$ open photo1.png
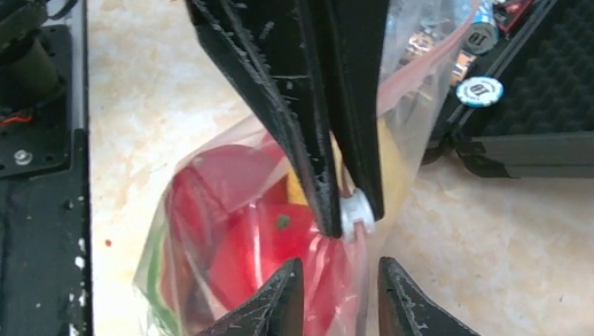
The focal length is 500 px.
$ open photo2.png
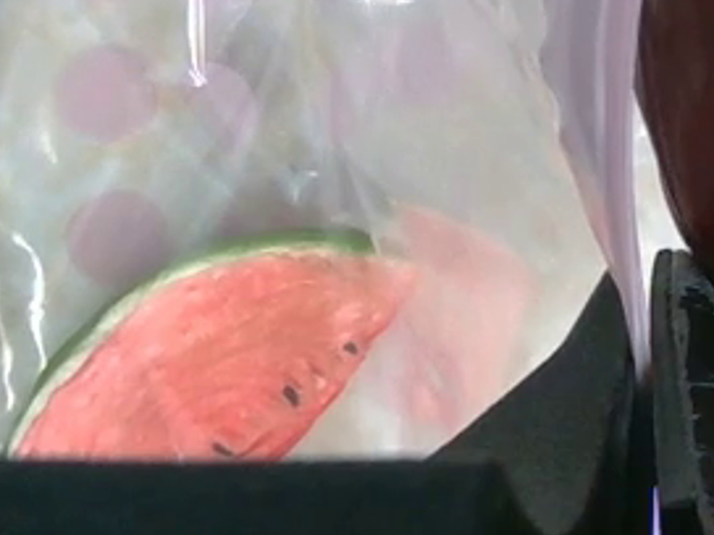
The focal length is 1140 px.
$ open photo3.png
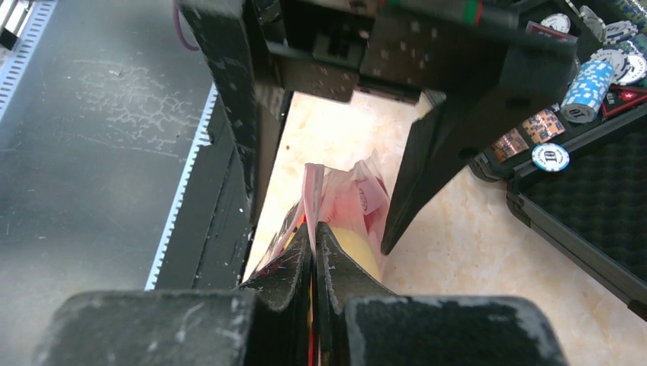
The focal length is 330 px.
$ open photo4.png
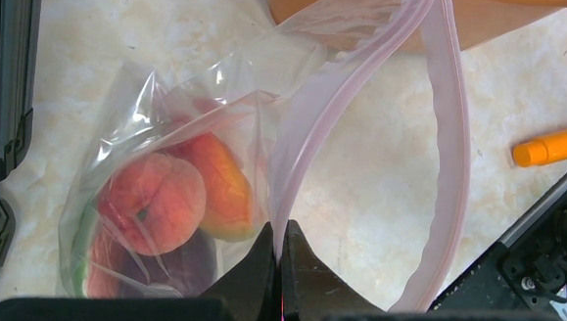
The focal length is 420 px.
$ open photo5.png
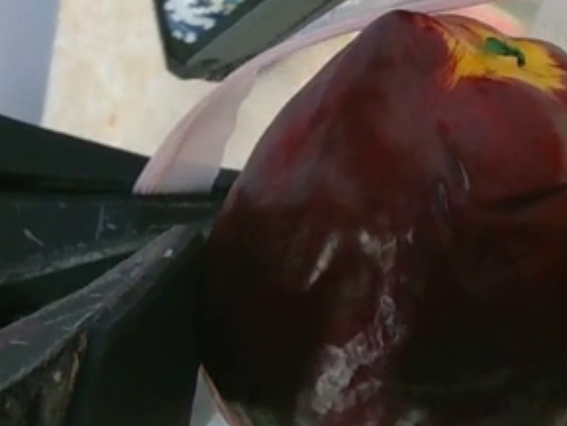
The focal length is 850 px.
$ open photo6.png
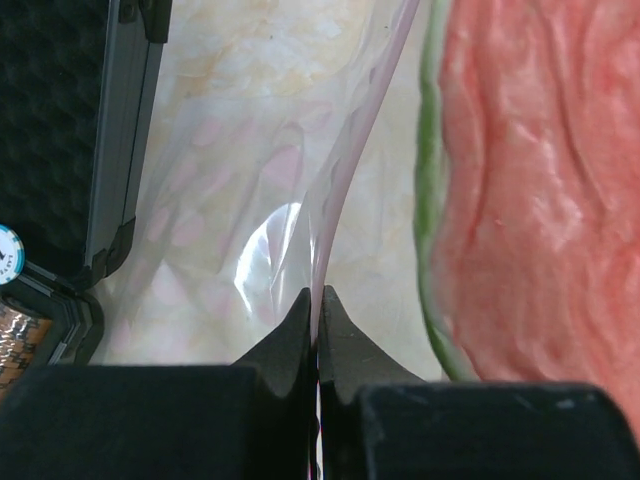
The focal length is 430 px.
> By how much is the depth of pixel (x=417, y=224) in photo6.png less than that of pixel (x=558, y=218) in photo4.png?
115 mm
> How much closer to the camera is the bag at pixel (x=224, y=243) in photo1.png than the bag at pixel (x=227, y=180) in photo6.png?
111 mm
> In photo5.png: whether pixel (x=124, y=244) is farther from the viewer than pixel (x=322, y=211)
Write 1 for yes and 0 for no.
1
